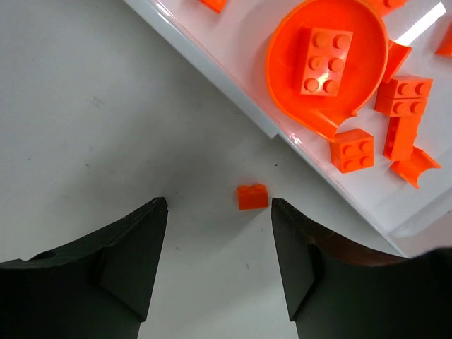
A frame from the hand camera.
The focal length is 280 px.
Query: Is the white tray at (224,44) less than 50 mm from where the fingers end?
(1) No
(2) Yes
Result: (1) No
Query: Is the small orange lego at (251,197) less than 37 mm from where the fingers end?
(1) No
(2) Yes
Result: (2) Yes
